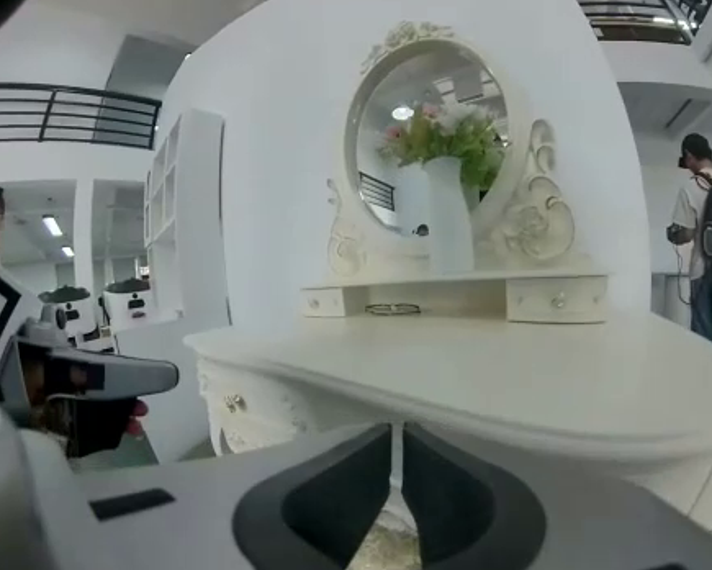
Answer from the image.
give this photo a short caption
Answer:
robot gripper facing a white vanity
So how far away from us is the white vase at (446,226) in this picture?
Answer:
Around 464 millimeters.
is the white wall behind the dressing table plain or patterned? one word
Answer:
plain
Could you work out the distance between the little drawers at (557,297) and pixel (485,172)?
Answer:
Around 303 millimeters.
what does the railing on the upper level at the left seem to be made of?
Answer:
black painted metal
